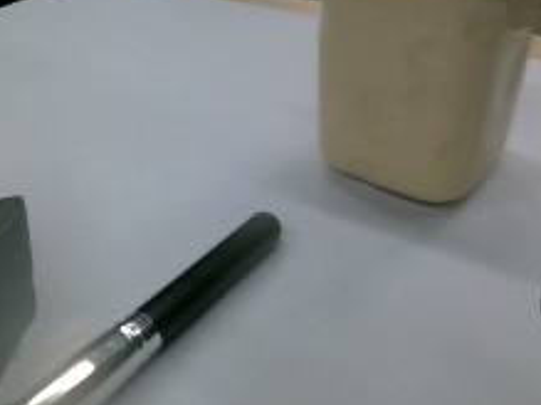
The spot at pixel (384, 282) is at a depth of 8.9 in.
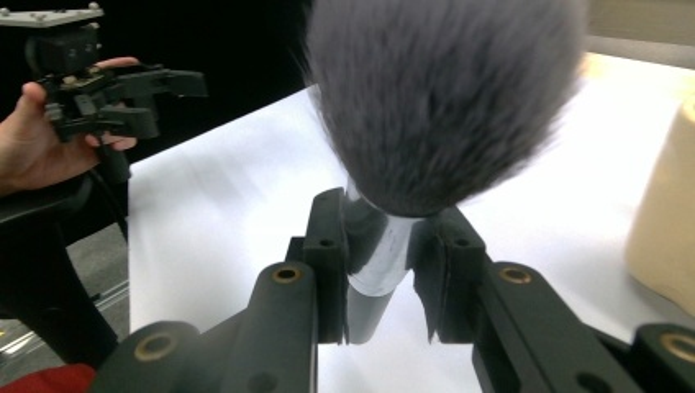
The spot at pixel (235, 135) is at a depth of 19.2 in.
